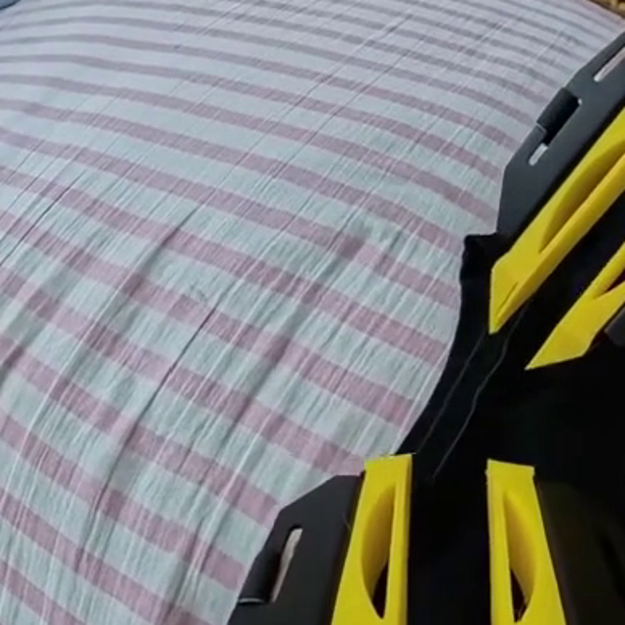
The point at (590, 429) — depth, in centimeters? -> 20.2 centimeters
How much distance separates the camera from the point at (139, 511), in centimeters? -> 22.4 centimeters
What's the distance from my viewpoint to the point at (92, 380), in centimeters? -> 26.3 centimeters
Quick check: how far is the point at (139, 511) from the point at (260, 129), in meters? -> 0.273 meters
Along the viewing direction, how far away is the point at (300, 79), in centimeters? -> 38.0 centimeters
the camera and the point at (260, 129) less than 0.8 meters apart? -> yes
